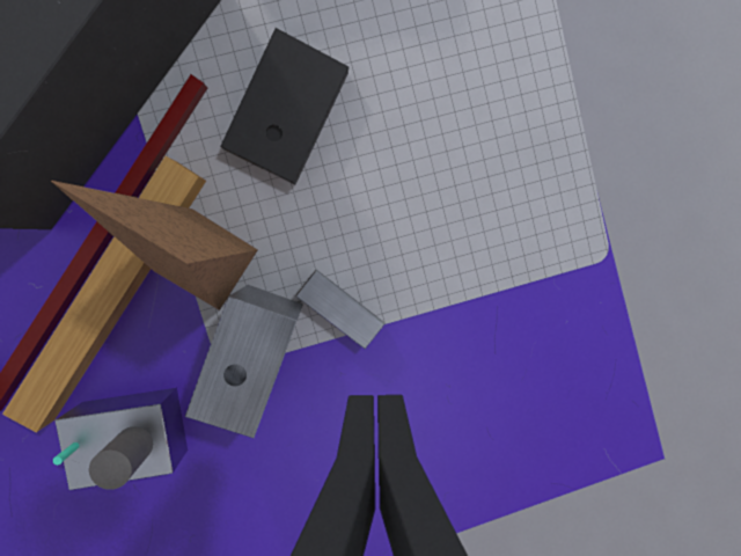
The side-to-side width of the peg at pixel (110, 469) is 1 inch.
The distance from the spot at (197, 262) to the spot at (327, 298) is 6 inches.
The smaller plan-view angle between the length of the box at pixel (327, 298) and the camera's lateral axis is 39°.
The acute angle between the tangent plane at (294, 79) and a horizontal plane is 0°.
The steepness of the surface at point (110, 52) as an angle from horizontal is 90°.
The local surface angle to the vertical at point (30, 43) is 90°.
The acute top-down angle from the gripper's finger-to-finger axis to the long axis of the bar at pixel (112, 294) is 56°.
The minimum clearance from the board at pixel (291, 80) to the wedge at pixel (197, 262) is 2 inches.
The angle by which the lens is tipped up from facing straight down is 7°.
